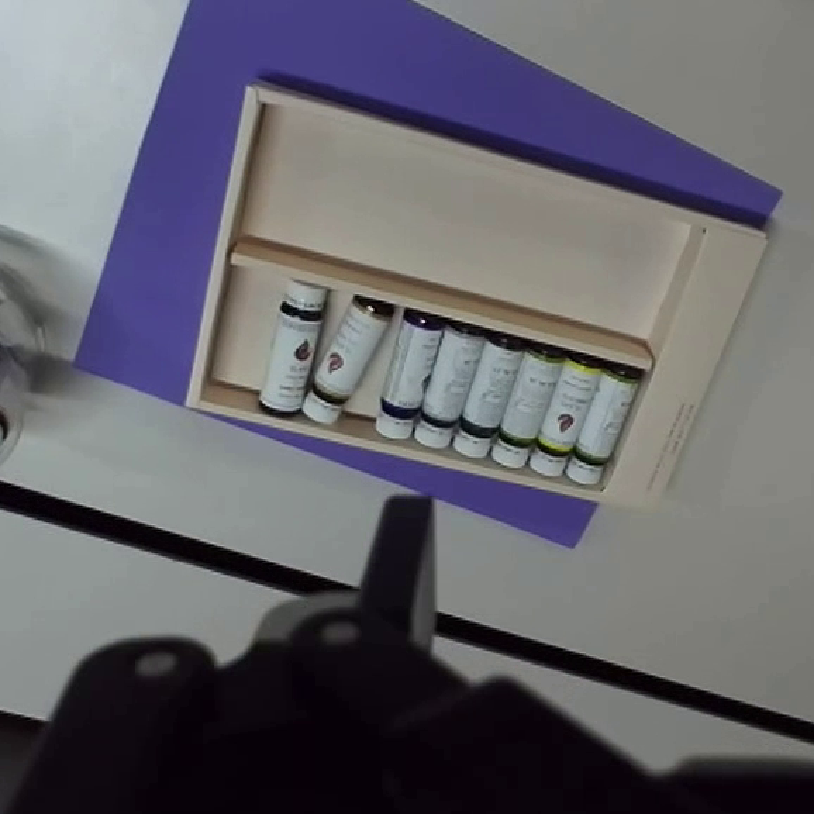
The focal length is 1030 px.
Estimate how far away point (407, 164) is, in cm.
55.4
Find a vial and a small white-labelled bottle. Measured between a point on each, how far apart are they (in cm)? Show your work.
Vial: pixel (302, 302), depth ≈ 56.3 cm
Small white-labelled bottle: pixel (603, 426), depth ≈ 61.6 cm
Offset across the image ≈ 18.1 cm
Depth offset = 61.6 - 56.3 = 5.3 cm
Total distance = √(offset across the image² + depth offset²) = √(18.1² + 5.3²) = 18.9 cm
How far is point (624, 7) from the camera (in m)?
0.535
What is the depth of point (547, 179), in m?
0.557
